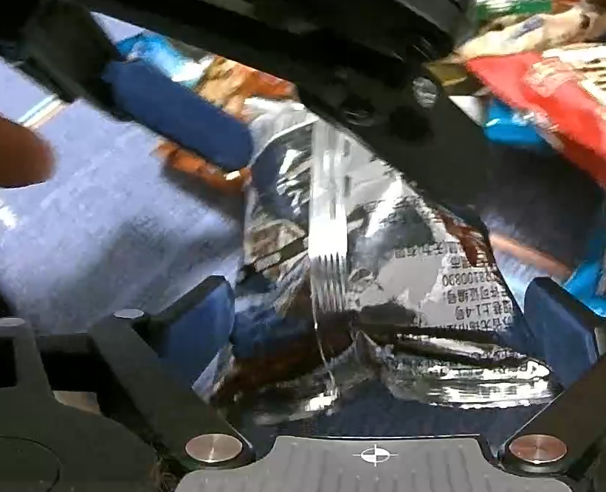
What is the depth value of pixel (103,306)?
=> 0.199 m
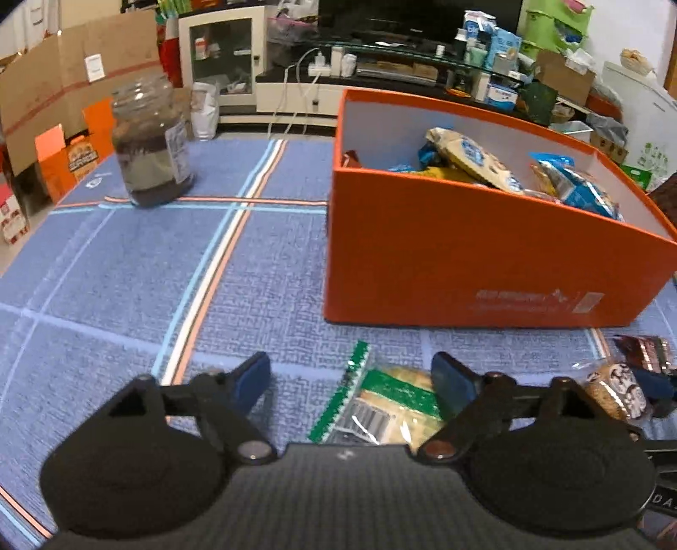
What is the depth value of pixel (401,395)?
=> 0.147 m
